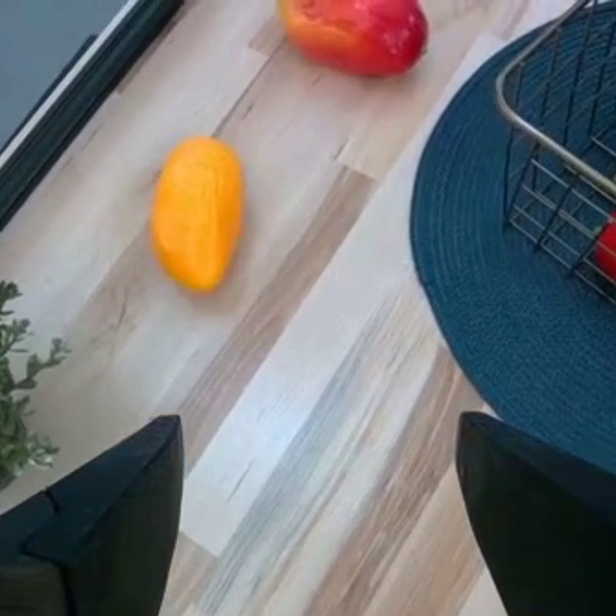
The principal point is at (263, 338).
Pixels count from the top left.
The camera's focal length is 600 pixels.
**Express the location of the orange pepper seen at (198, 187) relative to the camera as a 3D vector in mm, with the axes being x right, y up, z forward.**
(-42, 97, 384)

